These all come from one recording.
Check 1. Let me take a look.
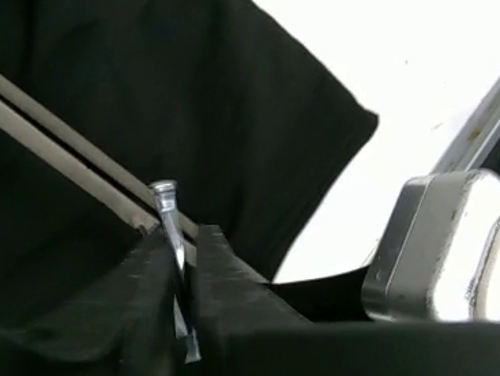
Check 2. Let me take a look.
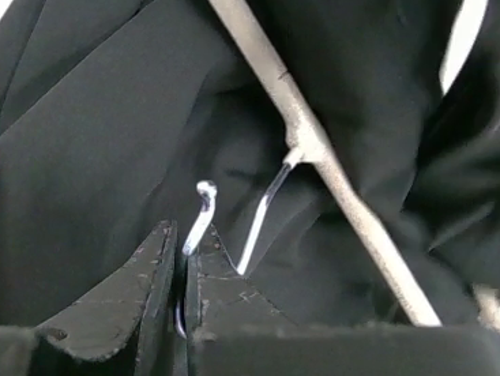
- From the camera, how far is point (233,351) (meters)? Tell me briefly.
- Maybe 0.03 m.
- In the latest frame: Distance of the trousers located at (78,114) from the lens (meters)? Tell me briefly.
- Roughly 0.18 m.
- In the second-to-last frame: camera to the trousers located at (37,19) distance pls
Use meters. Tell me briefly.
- 0.23 m from the camera.
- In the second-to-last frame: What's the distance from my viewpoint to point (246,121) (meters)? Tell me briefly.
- It's 0.29 m away.
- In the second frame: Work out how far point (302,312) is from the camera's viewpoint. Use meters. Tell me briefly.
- 0.23 m.
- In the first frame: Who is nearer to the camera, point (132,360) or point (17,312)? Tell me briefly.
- It looks like point (132,360) is nearer.
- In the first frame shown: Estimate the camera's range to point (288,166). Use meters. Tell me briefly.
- Maybe 0.30 m.
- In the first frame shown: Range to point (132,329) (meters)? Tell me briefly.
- Around 0.07 m.
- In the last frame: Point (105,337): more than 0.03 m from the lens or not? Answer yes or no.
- Yes.
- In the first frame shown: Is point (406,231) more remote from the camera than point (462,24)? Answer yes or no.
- No.
